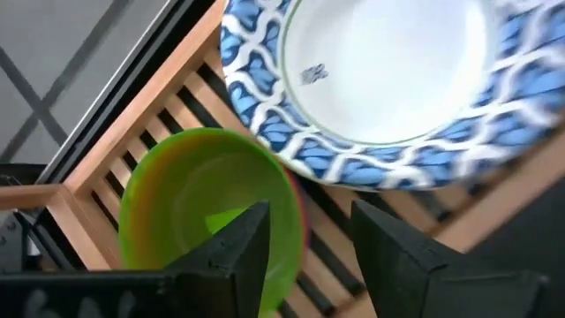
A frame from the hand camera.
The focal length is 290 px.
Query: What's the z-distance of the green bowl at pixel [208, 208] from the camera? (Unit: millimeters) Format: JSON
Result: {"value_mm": 227}
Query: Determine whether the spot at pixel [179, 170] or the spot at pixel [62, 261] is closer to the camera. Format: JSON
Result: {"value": "spot at pixel [179, 170]"}
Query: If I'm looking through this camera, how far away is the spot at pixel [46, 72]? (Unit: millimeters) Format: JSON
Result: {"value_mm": 1431}
